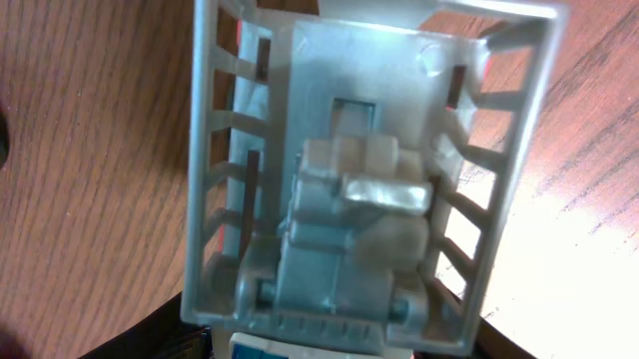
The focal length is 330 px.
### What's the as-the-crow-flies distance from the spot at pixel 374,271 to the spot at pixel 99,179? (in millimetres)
121 millimetres

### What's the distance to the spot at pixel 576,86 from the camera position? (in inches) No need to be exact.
4 inches

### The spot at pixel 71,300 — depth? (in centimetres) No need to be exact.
15 centimetres

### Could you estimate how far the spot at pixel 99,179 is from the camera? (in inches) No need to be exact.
5 inches

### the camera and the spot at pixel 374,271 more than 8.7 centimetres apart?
No

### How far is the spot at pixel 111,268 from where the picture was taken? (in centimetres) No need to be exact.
14 centimetres

